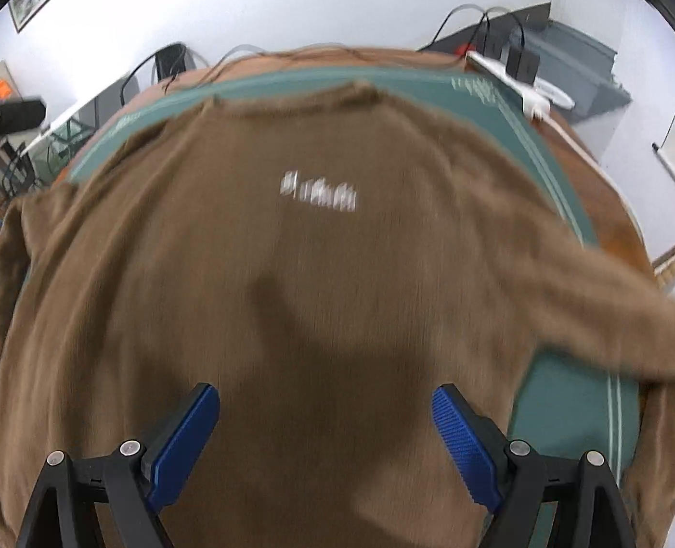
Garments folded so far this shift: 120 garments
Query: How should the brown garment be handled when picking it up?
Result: Pinch the soft fabric gently at an edge and lift it slowly so it doesn't bunch up or snag.
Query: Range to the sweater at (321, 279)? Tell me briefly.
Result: That's 177 millimeters.
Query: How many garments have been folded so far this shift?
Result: 120 garments
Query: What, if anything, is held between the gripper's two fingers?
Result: Nothing is held; the fingers are open above the brown fabric.
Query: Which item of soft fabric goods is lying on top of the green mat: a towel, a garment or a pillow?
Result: Garment
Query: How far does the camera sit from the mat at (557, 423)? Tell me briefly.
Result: I'd estimate 127 millimeters.
